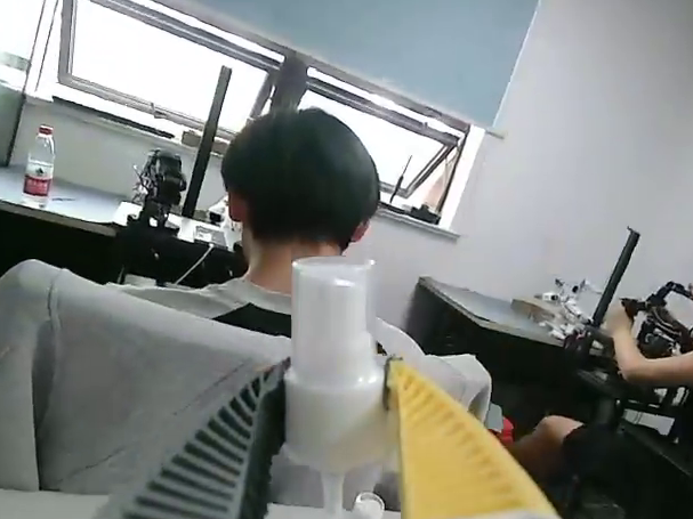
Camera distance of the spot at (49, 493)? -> Roughly 1.4 feet.
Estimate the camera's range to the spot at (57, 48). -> Roughly 6.6 feet.
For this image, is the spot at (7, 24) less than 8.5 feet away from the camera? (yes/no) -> Yes.
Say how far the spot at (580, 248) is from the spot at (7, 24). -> Roughly 8.7 feet.
